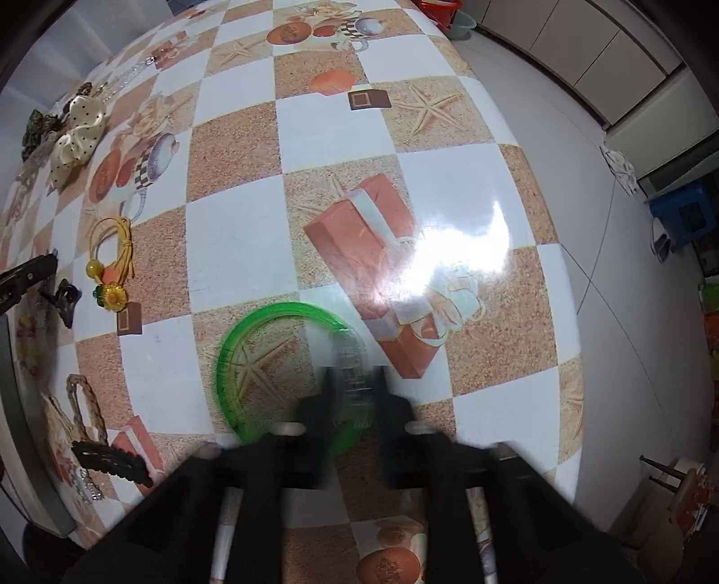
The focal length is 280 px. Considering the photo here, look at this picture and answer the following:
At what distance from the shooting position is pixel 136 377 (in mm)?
129

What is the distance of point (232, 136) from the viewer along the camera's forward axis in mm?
141

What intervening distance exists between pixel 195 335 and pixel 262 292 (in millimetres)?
45

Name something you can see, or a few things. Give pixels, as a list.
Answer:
- green bangle (251,355)

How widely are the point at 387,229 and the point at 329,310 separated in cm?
4.9

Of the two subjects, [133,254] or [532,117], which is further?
[532,117]

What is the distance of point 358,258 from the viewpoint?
0.133 metres

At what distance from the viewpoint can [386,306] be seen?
0.130 meters

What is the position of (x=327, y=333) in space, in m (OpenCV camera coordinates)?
(-0.012, 0.013, 0.131)

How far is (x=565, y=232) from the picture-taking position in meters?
0.580

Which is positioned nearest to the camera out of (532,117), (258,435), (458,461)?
(458,461)

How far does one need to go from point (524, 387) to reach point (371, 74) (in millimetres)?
219

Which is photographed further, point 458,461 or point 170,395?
point 170,395

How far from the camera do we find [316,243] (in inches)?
5.29

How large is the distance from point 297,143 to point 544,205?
0.494 feet

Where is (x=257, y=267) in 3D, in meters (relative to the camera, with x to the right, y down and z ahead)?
(-0.048, -0.020, 0.134)

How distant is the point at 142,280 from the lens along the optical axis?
0.439ft

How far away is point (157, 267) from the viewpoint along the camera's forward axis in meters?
0.134
